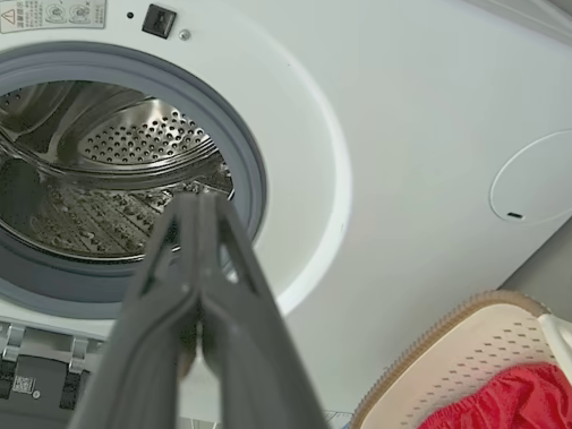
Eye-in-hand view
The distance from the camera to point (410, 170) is 54.4cm.
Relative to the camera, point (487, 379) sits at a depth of 63.2cm.
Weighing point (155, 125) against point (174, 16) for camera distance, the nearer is point (174, 16).
